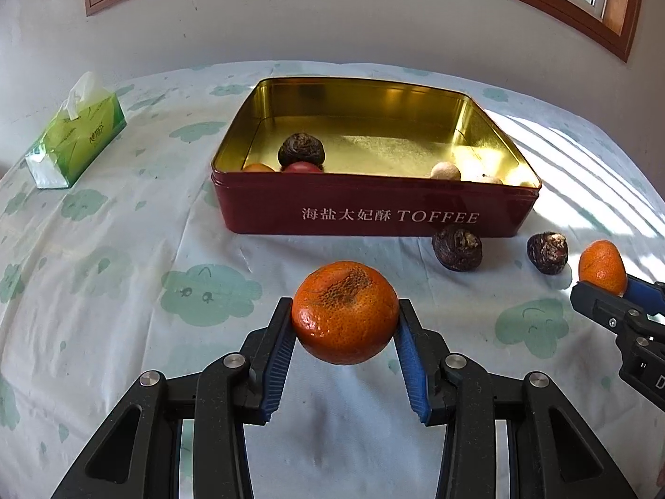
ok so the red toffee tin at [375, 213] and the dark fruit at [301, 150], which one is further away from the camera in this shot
the dark fruit
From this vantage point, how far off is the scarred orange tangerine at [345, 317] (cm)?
approx. 9.7 cm
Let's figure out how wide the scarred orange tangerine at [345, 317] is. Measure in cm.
approx. 4.0 cm
